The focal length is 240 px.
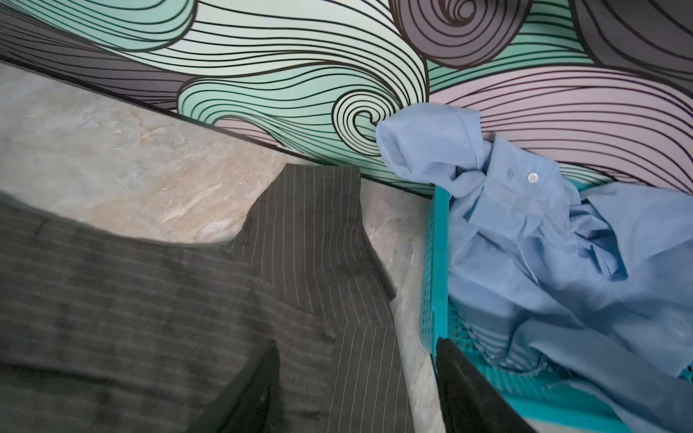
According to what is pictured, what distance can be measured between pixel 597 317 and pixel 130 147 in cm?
66.1

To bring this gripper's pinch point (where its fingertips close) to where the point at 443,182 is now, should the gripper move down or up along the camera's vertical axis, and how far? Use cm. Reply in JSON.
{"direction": "up", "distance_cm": 8.3}

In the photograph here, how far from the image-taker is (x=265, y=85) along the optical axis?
308mm

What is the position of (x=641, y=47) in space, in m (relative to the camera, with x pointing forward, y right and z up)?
(0.202, 0.240, 0.130)

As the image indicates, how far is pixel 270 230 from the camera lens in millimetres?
316

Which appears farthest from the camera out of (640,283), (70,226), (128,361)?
(640,283)

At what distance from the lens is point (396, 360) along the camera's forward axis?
0.29 metres

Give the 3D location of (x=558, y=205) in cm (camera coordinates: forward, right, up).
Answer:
(29.5, 24.8, 0.8)

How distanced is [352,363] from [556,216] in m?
0.29

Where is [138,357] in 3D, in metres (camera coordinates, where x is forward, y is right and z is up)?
(0.239, -0.213, -0.133)

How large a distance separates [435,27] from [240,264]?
313 millimetres

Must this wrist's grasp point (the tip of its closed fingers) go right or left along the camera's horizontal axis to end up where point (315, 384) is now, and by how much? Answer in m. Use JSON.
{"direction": "left", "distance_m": 0.041}

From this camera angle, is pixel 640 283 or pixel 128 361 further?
pixel 640 283

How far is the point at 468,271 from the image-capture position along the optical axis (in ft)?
1.00

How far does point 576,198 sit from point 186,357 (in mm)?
485

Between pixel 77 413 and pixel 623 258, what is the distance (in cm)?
59.9

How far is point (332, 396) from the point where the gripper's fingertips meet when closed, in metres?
0.22

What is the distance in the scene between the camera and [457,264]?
305 millimetres

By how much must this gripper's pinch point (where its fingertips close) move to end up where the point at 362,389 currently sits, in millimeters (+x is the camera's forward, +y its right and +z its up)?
(176, 11, -134)

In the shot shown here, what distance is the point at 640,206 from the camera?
0.980ft

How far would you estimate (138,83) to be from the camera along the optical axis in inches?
13.29

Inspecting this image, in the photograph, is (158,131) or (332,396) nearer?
(332,396)

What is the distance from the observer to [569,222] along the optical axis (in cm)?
30.0

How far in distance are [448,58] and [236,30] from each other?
22.4 cm

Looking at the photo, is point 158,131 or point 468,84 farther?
point 158,131

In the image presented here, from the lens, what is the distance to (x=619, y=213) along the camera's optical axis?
29.8cm

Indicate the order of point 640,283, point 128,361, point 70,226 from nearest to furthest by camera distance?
point 128,361 → point 70,226 → point 640,283
